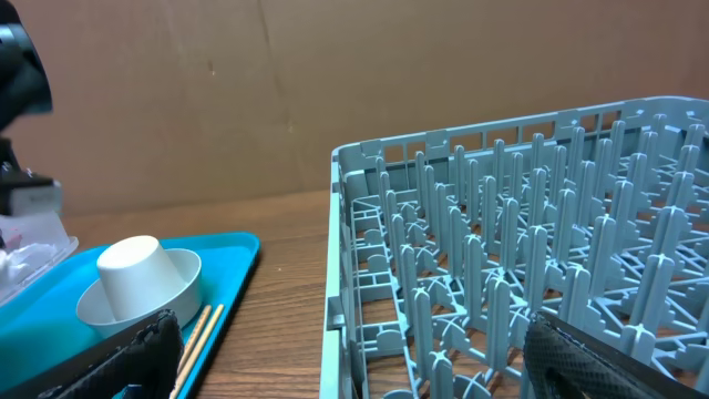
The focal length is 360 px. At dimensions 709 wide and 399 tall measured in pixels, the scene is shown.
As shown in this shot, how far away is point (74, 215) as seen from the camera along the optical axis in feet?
2.370

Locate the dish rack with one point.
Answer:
(500, 244)

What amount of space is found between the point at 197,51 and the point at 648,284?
2.013 feet

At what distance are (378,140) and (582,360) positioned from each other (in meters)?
0.449

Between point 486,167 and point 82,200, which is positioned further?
point 82,200

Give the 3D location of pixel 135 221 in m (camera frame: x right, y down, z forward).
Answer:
(-0.391, 0.042, 0.648)

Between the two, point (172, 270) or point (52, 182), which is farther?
point (172, 270)

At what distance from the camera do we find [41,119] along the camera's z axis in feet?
2.062

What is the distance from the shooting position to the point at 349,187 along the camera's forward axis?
52.0 centimetres

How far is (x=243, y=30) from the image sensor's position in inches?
21.21

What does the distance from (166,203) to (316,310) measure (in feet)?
1.541

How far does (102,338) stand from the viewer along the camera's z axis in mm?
371

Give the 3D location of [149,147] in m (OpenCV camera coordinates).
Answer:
(-0.361, -0.089, 0.638)

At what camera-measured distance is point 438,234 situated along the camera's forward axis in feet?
1.388

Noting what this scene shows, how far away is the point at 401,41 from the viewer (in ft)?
1.753

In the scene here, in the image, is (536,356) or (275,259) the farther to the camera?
(275,259)

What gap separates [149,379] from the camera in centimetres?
8.2

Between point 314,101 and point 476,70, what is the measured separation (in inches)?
10.14
